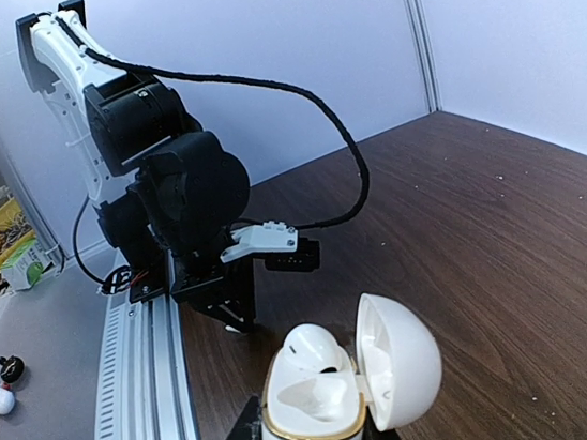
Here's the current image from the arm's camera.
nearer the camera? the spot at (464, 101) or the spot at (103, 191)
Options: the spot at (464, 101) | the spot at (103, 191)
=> the spot at (103, 191)
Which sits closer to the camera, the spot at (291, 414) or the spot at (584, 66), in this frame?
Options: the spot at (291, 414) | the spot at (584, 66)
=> the spot at (291, 414)
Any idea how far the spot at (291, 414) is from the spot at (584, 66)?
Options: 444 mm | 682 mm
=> 682 mm
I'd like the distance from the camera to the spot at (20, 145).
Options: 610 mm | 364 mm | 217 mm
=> 610 mm
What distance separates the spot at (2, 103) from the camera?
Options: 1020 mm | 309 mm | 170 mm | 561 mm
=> 561 mm
